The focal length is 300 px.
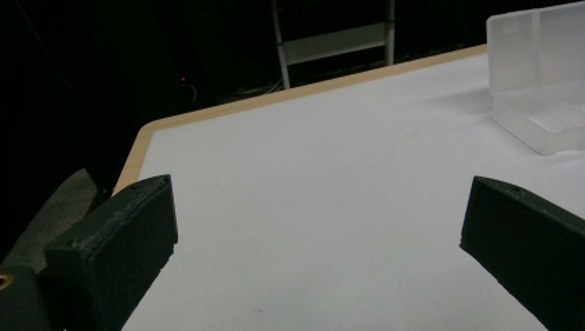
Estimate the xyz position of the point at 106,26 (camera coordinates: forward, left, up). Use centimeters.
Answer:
(106.8, 66.8, 50.0)

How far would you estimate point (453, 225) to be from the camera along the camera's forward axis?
0.193m

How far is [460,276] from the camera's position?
16.4 centimetres

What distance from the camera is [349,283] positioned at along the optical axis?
6.80 inches

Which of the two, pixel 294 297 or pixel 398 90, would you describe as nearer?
pixel 294 297

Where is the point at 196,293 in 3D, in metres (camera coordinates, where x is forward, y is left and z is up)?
(0.185, 0.060, -0.079)

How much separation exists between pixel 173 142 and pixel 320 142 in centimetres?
18.4

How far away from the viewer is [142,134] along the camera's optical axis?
15.83 inches

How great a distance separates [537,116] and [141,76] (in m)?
1.281

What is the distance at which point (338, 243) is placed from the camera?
0.649 feet

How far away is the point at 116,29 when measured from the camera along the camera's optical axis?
1086 mm

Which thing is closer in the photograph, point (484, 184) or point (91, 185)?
point (484, 184)

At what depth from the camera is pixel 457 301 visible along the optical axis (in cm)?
15.4

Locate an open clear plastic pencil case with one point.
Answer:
(545, 76)

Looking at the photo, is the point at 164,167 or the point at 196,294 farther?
the point at 164,167

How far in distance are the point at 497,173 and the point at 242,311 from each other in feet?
0.680

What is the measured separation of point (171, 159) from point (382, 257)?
24.7 centimetres

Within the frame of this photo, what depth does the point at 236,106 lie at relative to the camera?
0.419m
